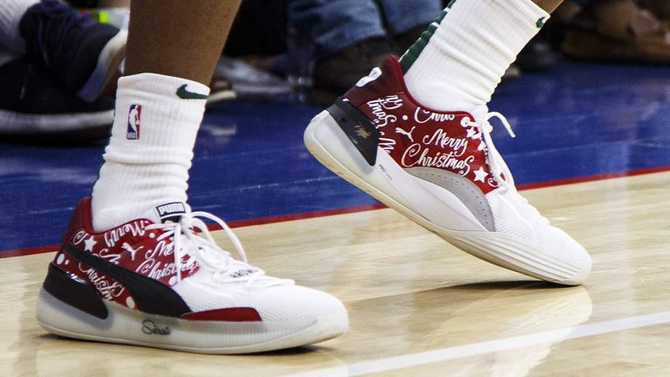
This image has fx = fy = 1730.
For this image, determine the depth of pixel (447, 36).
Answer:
189 cm
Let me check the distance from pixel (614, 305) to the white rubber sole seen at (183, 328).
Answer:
44 cm
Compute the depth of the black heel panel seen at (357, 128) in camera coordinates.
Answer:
190 cm
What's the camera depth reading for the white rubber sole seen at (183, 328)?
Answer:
165 cm
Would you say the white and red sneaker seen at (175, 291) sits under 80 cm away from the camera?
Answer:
no
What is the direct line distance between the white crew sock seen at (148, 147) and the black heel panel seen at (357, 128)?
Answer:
30 cm
